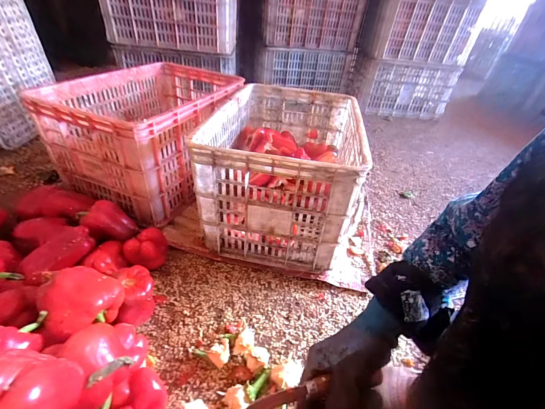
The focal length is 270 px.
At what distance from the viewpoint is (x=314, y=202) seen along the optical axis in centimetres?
54.0

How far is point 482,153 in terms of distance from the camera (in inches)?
53.59

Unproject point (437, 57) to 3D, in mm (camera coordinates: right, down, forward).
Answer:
(883, -785, 1463)

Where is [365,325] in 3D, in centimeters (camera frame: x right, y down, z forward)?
(10.8, 14.0, 31.7)

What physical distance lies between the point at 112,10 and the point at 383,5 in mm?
1248

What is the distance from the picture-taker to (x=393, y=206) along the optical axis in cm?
92.5

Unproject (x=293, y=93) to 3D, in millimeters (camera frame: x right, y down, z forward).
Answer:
(70, -365, 902)

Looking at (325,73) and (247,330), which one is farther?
(325,73)

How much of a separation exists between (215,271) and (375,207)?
0.556m

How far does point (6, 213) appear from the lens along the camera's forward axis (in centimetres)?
64.9

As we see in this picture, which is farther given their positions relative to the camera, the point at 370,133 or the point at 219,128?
the point at 370,133

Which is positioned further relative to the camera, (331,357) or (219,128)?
(219,128)

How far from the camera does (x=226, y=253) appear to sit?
66.6 cm

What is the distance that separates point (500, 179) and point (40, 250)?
29.32 inches

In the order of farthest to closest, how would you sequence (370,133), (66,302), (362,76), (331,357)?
1. (362,76)
2. (370,133)
3. (66,302)
4. (331,357)

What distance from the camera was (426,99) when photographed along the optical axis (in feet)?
5.188

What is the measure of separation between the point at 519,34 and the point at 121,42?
2.628 metres

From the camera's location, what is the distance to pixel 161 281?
617 mm

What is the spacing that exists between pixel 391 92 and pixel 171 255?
1492 millimetres

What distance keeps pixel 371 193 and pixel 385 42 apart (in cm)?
98.3

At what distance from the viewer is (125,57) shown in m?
1.201

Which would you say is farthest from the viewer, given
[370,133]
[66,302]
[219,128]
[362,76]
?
[362,76]

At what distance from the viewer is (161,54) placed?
1.189m
